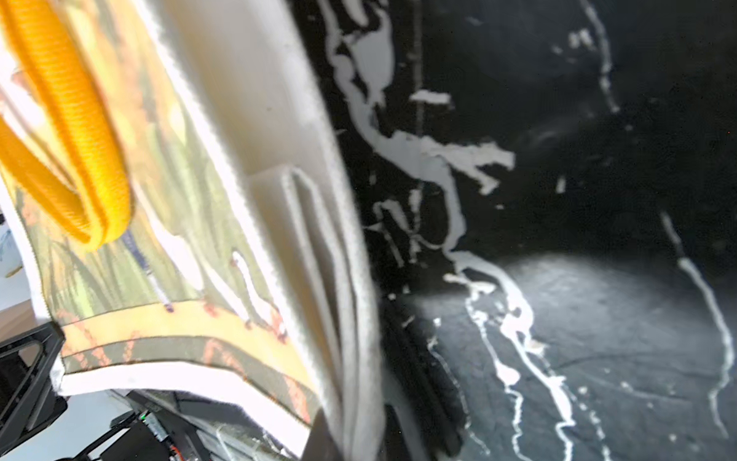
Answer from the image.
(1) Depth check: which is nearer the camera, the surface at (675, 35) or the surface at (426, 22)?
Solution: surface at (675, 35)
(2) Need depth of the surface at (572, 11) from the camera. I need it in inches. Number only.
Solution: 3.0
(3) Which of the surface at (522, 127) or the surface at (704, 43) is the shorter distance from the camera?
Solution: surface at (704, 43)
